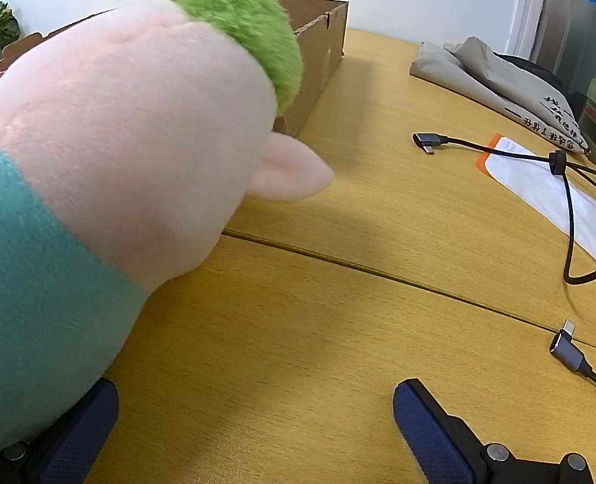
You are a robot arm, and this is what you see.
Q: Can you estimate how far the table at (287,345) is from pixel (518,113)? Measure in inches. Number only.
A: 18.1
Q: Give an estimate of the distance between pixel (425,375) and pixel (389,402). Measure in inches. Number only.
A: 0.8
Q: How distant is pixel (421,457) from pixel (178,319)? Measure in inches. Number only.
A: 4.1
